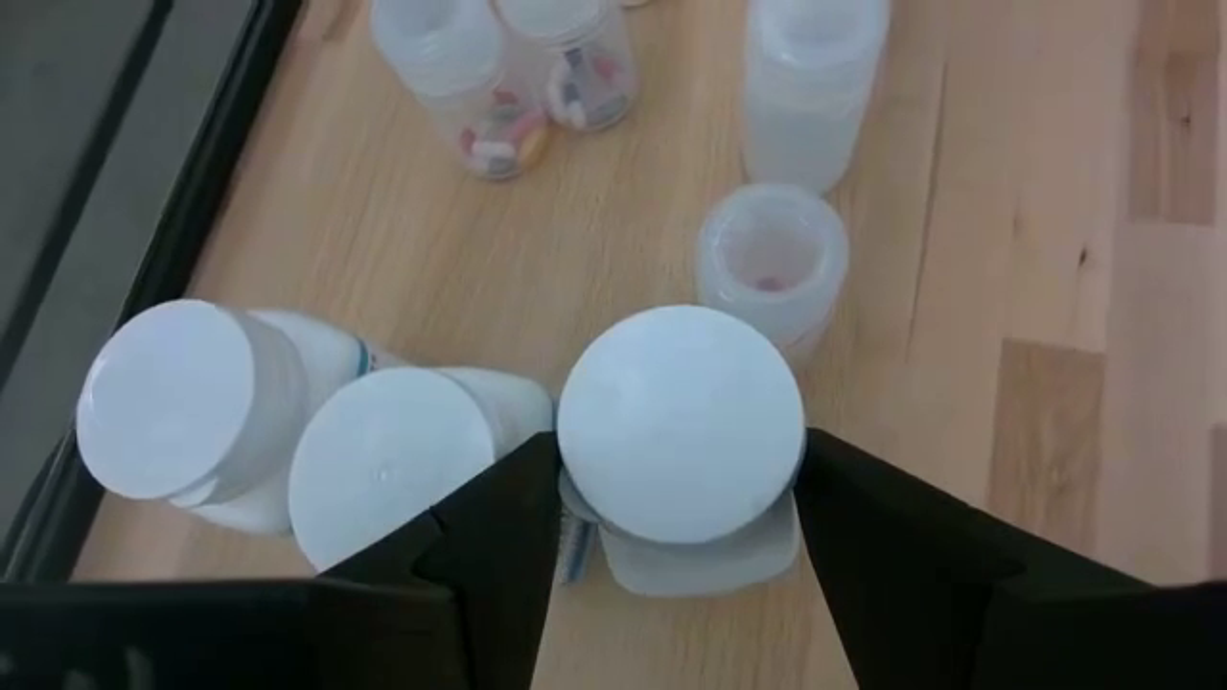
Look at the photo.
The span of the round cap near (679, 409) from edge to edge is 3.8 centimeters.
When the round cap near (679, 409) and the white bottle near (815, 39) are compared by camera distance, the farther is the white bottle.
